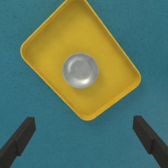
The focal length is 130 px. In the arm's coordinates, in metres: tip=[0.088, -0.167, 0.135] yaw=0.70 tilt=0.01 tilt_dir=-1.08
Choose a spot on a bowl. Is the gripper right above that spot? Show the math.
Bowl: pixel (80, 70)
Spot straight below the gripper: (83, 73)
Offset right in the image ~ -0.009 m
Offset up in the image ~ 0.008 m
Image right, in the arm's axes = (cos(yaw), sin(yaw)) = (cos(0.70), sin(0.70)) = (0.765, 0.644)
Image up, in the arm's axes = (-sin(yaw), cos(yaw)) = (-0.644, 0.765)
Move = offset right * image right + offset up * image up = -0.009 * (0.765, 0.644) + 0.008 * (-0.644, 0.765) = (-0.012, 0.000) m
Goal = tip + move = (0.088, -0.167) + (-0.012, 0.000) = (0.076, -0.167) m
Length of the move = sqrt((-0.012)**2 + 0.000**2) = 0.012 m
Lined up (within 0.02 m)? 0.012 < 0.02, so yes
